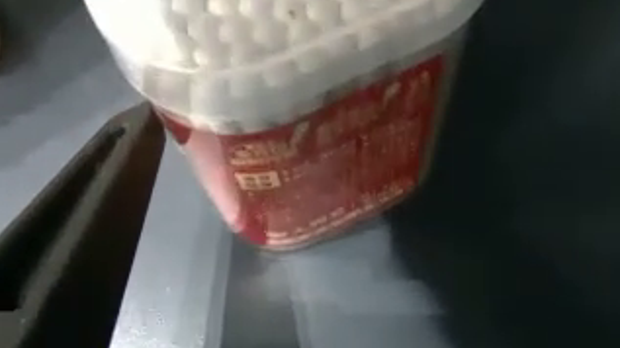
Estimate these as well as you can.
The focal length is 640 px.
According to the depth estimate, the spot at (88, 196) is 0.102 metres from the camera.
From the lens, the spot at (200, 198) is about 0.163 metres away.
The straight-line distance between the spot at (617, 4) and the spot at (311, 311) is 0.122 metres.
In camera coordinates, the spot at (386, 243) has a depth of 0.153 metres.
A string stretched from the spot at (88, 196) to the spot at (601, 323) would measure 0.113 metres.
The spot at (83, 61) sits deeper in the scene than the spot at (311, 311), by 0.026 metres.
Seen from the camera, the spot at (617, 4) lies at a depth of 0.177 metres.
